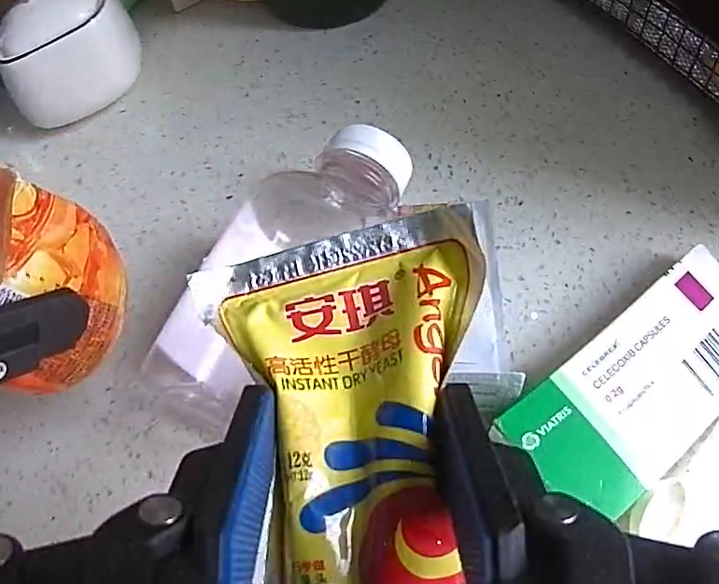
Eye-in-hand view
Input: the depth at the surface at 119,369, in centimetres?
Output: The camera is 24.6 centimetres from the surface at 119,369.
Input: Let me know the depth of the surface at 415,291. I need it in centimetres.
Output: It's roughly 12.6 centimetres from the lens.
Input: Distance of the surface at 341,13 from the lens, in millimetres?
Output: Maybe 329 millimetres.
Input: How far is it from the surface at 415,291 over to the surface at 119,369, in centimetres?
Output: It's about 17.6 centimetres.
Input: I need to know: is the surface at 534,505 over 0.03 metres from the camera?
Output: yes
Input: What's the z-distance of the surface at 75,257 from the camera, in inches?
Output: I'd say 6.1 inches.
